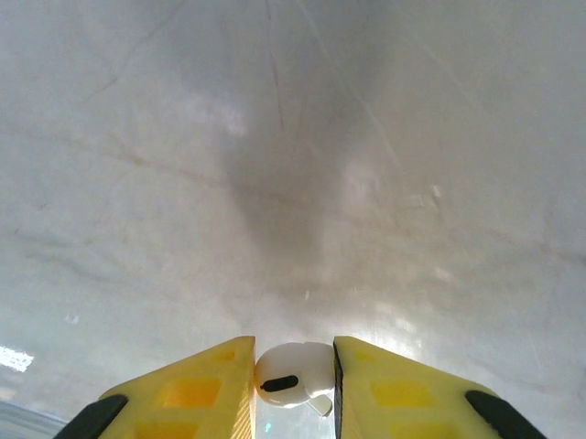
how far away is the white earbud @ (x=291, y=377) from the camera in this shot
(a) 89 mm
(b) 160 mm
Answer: a
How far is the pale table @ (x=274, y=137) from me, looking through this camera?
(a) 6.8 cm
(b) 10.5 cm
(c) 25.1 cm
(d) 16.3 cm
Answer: a
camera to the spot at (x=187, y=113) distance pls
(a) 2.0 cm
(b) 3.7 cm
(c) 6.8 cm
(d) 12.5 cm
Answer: c
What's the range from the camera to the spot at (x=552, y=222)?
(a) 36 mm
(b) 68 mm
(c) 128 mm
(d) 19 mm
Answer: b
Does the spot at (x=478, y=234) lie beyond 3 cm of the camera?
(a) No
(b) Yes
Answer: b
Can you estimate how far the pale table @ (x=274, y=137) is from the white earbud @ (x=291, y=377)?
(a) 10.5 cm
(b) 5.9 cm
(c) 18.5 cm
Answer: b
